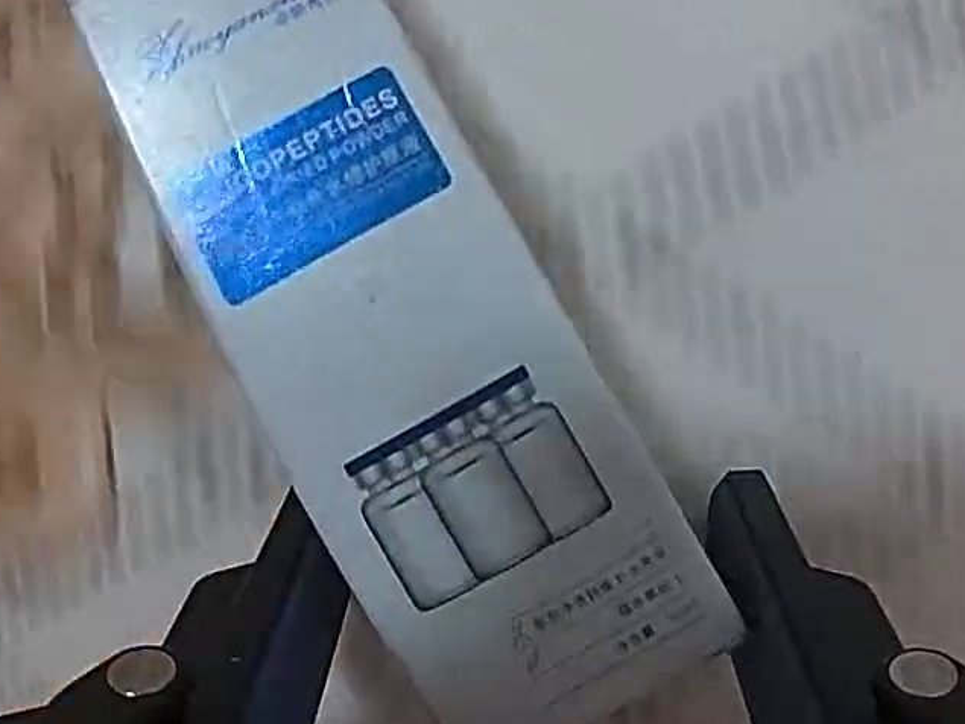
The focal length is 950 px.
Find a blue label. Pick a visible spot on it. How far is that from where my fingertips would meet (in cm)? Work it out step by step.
Where the fingertips would meet: pixel (538, 517), depth ≈ 12.9 cm
Blue label: pixel (319, 184), depth ≈ 10.1 cm
Ahead = object depth − fingertip depth = 10.1 − 12.9 = -2.8 cm
Right of the fingertips ≈ -2.4 cm
Down from the fingertips ≈ -4.4 cm
Straight-line distance = √(ahead² + right² + down²) = √((-2.8)² + (-2.4)² + (-4.4)²) = 5.7 cm
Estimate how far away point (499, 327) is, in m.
0.10
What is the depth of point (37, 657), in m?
0.13
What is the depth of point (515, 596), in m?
0.10
